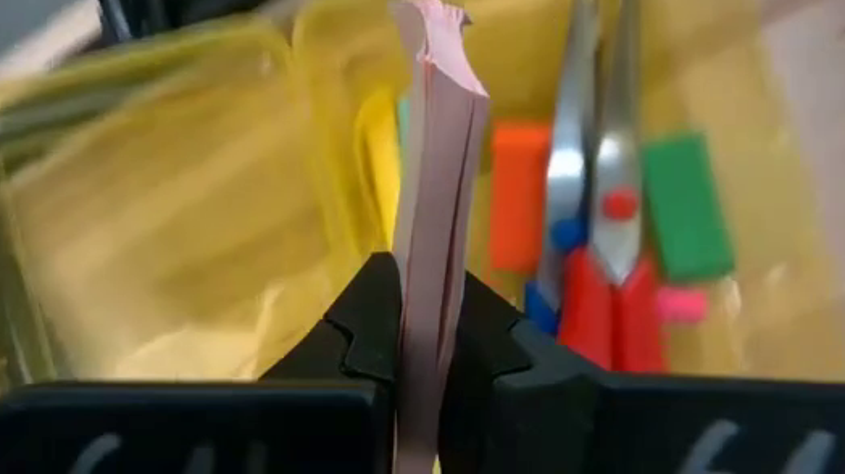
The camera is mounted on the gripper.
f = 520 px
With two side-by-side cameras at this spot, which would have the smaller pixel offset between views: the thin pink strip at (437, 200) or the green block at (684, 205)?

the green block

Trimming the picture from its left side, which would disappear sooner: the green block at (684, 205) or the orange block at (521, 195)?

the orange block

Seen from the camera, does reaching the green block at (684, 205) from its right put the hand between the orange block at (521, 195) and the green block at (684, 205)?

no

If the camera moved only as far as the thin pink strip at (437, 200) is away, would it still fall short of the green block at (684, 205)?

yes

